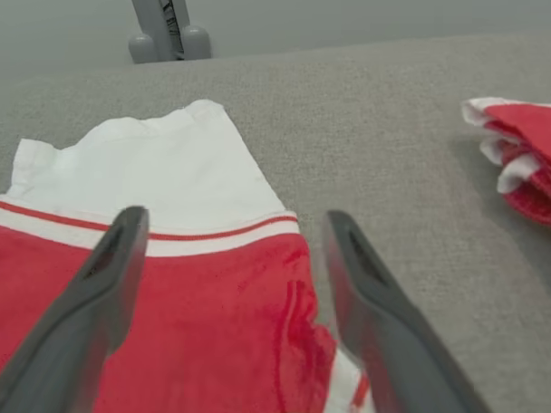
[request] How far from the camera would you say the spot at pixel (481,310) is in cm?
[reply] 18.5 centimeters
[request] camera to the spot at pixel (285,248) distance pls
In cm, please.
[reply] 19.3 centimeters
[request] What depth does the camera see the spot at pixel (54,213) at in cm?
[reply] 22.1 centimeters
